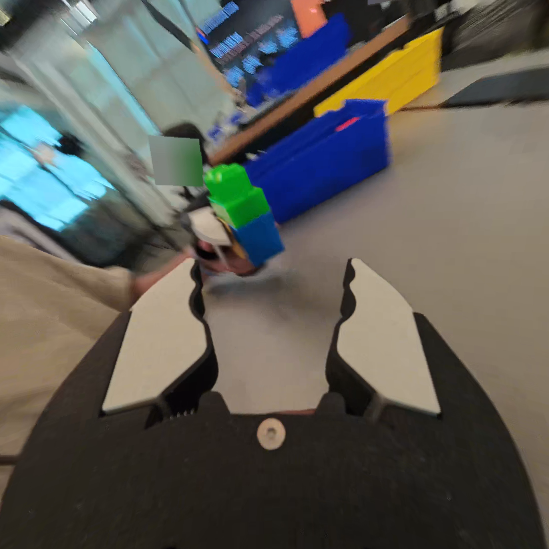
The picture puts the point at column 39, row 23 at a depth of 301 centimetres.
Comparing the point at column 513, row 209 with the point at column 453, row 48, the object at greater depth is the point at column 453, row 48.
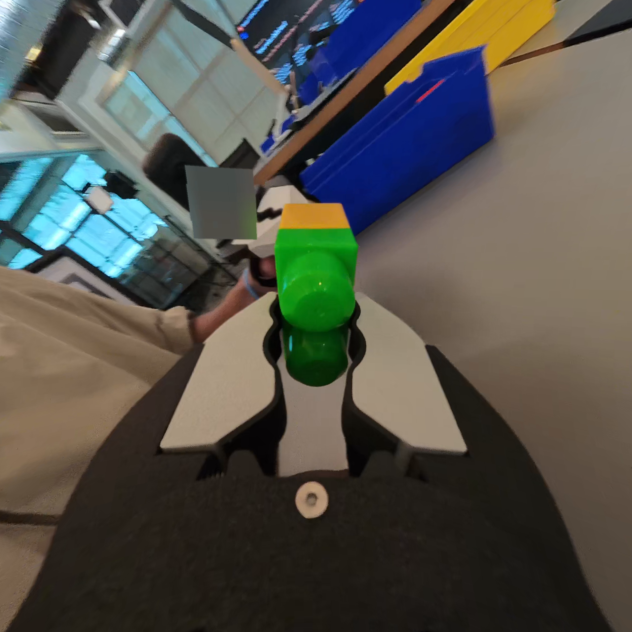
The picture puts the point at column 177, row 532 at a depth of 4 centimetres.
Comparing the point at column 318, row 324 with the point at column 49, row 244, the object at greater depth is the point at column 49, row 244.
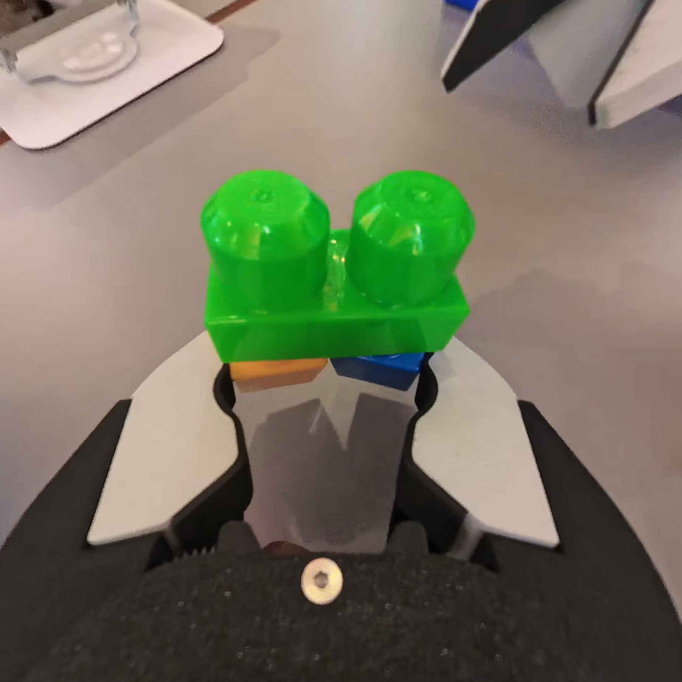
The picture puts the point at column 164, row 6 at a depth of 37 centimetres.
Comparing the point at column 377, row 74 with the point at column 111, row 496, the object at greater depth is the point at column 377, row 74.
